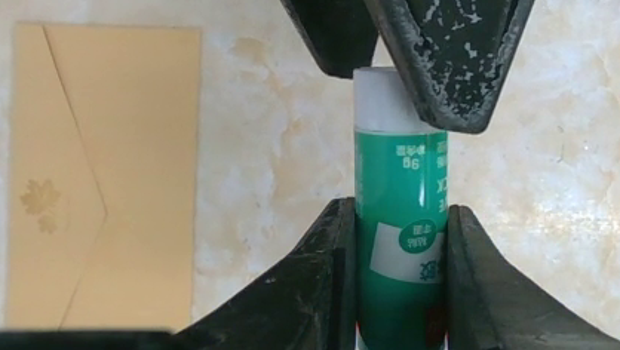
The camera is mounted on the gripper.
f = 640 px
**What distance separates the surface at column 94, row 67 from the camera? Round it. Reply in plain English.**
I'd estimate 40 cm.

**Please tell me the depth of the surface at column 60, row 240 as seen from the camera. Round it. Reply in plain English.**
About 40 cm.

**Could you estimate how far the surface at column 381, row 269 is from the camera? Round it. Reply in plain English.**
The camera is 13 cm from the surface at column 381, row 269.

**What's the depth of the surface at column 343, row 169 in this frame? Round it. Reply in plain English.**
The surface at column 343, row 169 sits about 38 cm away.

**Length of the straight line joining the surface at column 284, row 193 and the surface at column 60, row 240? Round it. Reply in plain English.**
About 14 cm.

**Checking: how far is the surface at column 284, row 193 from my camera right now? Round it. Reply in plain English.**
Roughly 38 cm from the viewpoint.

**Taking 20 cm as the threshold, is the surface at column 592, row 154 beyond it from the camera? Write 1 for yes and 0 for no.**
1

